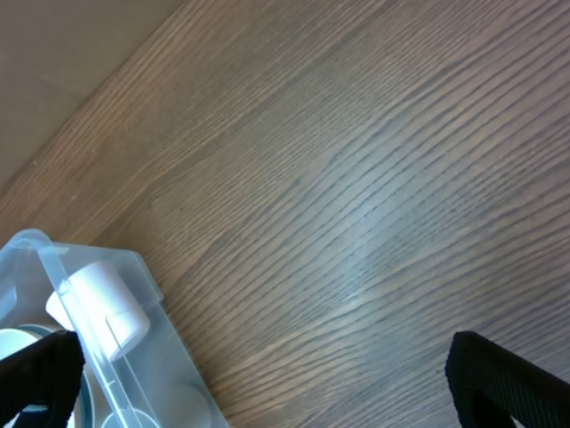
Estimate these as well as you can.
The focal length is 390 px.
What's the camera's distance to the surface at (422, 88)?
13.7in
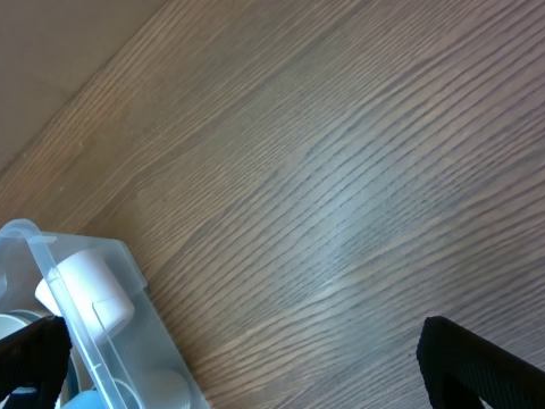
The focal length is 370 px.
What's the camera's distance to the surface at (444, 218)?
13.1in
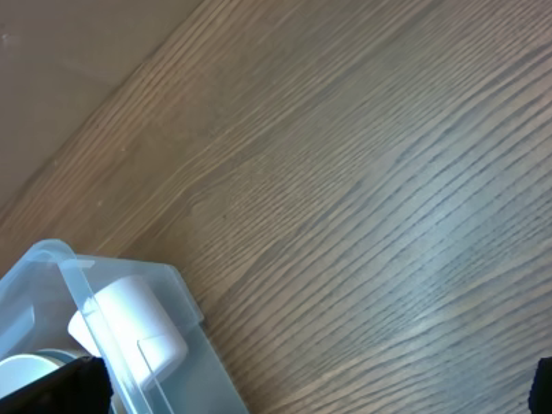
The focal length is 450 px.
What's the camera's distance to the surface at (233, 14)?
17.9in
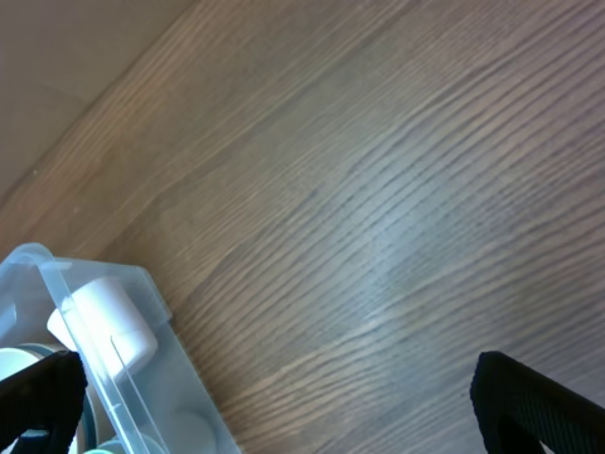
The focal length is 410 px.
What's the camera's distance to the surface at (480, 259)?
13.2in
